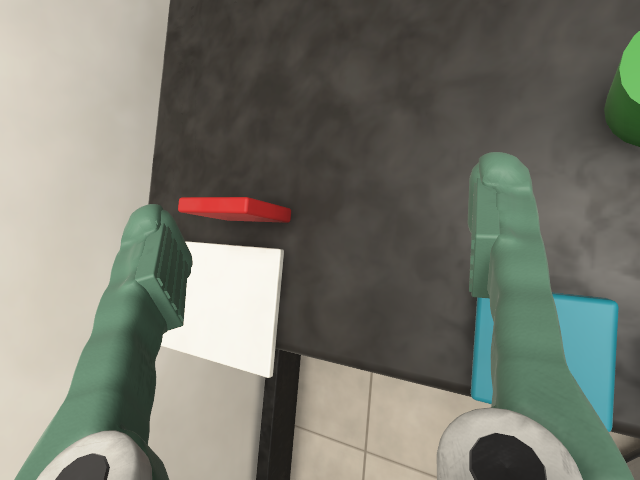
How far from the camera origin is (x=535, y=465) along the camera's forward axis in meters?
0.050

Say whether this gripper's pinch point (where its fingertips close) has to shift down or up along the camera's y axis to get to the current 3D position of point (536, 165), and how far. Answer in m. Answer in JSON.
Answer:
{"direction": "up", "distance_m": 0.046}

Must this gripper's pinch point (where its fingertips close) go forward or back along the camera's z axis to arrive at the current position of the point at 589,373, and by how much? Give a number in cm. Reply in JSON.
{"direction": "forward", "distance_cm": 9.6}

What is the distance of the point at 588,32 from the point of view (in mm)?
272

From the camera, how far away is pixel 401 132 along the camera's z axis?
1.105ft

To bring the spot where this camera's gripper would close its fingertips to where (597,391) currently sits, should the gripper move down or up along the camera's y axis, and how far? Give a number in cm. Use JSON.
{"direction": "down", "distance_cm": 10.1}

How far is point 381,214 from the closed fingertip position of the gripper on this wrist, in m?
0.213

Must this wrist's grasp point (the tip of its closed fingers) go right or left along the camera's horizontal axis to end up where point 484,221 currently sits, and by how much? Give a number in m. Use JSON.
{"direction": "right", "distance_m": 0.042}

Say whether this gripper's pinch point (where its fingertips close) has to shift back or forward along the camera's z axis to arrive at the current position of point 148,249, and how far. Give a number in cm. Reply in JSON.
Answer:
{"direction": "back", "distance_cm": 1.9}

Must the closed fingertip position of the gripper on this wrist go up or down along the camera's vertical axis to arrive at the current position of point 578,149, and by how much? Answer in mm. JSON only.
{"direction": "up", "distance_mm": 55}

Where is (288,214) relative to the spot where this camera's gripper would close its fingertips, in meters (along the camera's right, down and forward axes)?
(-0.031, -0.017, 0.248)

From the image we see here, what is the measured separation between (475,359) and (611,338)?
0.080 meters

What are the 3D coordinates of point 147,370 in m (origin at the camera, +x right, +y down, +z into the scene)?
(-0.043, 0.032, 0.094)

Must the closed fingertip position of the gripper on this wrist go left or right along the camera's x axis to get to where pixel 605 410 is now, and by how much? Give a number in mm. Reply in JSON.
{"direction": "right", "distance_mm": 171}

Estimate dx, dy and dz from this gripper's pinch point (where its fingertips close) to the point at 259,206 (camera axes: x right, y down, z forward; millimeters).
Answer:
(-55, -21, 209)

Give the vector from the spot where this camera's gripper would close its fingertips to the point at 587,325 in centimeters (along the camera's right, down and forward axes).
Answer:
(16.6, 6.2, 9.8)

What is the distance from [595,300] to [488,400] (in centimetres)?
9.4

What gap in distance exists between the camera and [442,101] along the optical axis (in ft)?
1.052

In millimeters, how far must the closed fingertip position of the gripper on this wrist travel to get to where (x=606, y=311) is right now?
205

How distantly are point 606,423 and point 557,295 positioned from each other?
0.078 metres
